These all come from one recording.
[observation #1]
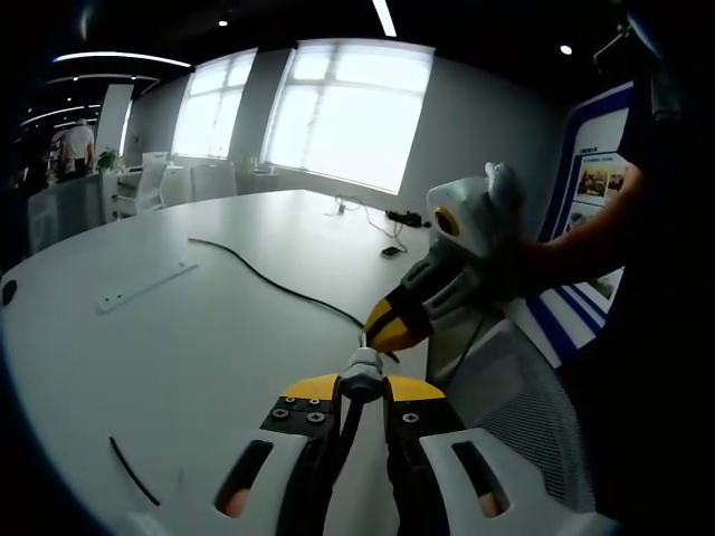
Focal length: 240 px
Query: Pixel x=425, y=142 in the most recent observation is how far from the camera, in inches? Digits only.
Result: 77
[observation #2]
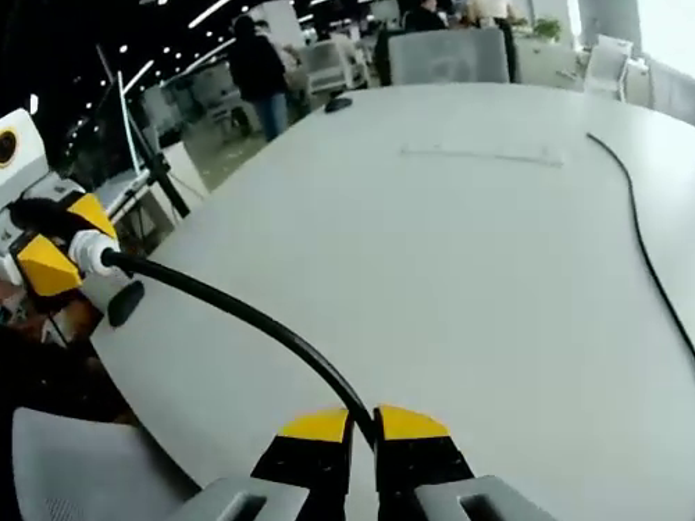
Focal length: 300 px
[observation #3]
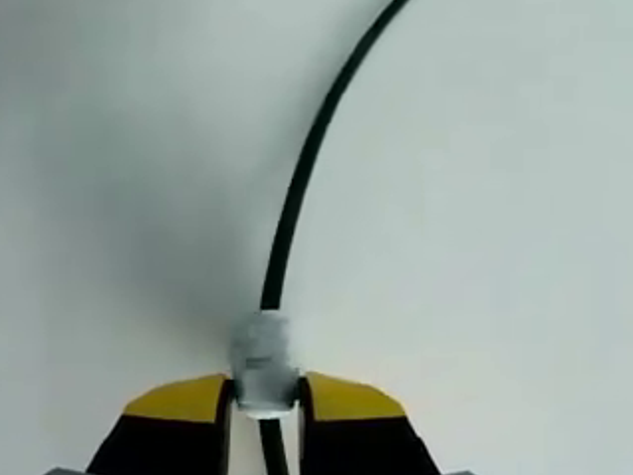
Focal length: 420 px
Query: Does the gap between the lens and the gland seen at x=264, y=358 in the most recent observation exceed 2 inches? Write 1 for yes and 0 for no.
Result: 1
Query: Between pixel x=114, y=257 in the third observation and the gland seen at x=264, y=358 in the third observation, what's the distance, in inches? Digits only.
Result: 3
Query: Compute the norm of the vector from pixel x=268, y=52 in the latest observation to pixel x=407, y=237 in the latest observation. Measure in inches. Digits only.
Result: 4
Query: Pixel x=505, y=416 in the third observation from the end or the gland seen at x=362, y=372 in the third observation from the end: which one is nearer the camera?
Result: gland seen at x=362, y=372 in the third observation from the end
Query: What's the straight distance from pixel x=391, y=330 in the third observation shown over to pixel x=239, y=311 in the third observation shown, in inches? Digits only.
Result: 2
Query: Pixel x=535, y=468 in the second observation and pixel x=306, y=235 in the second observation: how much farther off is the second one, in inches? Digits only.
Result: 11
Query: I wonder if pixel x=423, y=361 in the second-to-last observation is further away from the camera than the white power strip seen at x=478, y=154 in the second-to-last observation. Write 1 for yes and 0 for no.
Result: 0
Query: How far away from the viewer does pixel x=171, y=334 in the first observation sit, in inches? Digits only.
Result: 11
